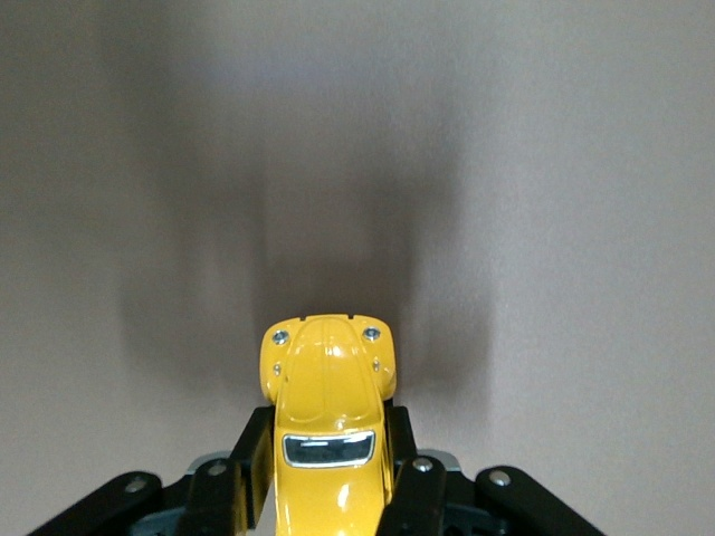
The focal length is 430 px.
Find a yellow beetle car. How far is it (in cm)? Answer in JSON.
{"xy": [329, 376], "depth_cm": 13.9}
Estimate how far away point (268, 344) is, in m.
0.148
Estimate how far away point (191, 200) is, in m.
0.161
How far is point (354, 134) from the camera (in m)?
0.154
